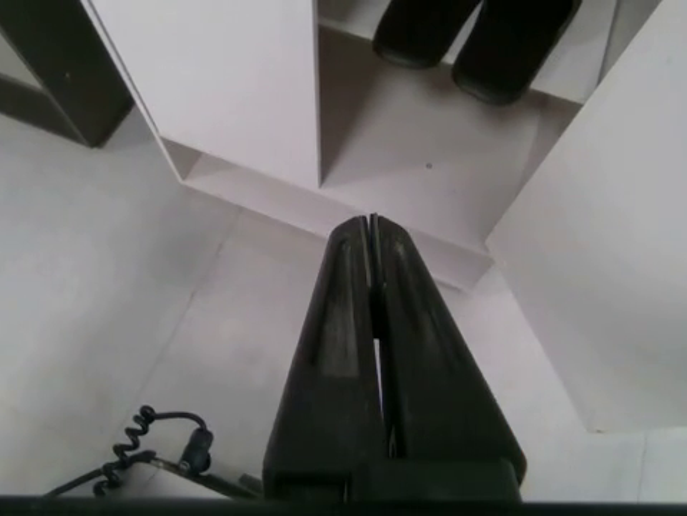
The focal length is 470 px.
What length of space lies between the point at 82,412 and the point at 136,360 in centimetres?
10.7

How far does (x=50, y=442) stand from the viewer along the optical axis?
688 mm

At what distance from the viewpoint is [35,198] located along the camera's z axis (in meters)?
0.850

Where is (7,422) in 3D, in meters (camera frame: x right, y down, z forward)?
(-0.512, 0.250, 0.695)

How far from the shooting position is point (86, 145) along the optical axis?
0.870 m

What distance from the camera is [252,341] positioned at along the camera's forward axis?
0.743 metres

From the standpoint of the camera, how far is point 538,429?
68.6 centimetres

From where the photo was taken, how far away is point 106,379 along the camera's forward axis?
72.2 centimetres

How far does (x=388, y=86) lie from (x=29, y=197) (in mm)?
687

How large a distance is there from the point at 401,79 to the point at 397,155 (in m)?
0.152

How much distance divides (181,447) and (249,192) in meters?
0.436

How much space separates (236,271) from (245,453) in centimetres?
28.8

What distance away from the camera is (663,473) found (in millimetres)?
661

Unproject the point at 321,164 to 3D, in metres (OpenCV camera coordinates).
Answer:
(-0.034, -0.144, 0.713)

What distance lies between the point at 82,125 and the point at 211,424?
589mm

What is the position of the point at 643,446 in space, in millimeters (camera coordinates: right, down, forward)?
(435, 273, 675)

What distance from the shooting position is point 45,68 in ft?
2.406

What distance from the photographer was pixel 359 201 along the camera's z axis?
0.683 m
